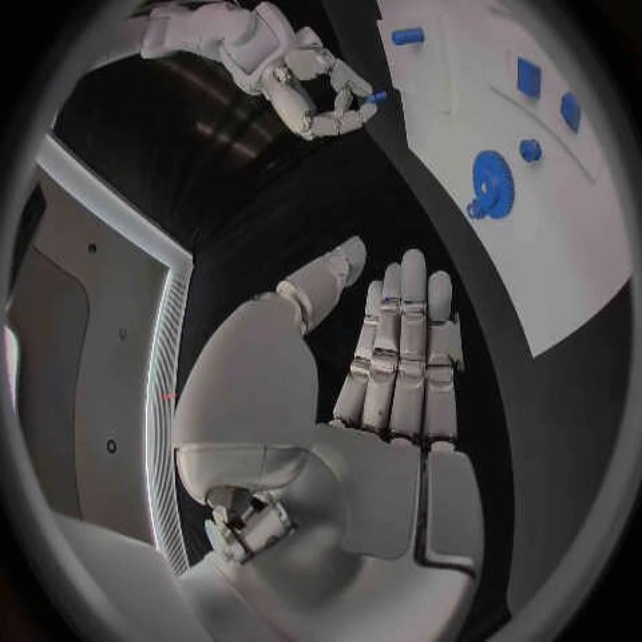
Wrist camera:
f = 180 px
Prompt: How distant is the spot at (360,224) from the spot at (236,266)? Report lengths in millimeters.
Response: 829 millimeters.

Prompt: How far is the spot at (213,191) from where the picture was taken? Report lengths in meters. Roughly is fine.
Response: 1.13 meters.

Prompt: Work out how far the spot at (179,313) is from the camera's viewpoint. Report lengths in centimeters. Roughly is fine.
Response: 130 centimeters.

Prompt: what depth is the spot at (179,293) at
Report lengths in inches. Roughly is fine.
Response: 53 inches.

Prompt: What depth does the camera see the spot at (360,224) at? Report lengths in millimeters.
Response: 781 millimeters.

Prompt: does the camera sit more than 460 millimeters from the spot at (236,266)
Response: Yes.

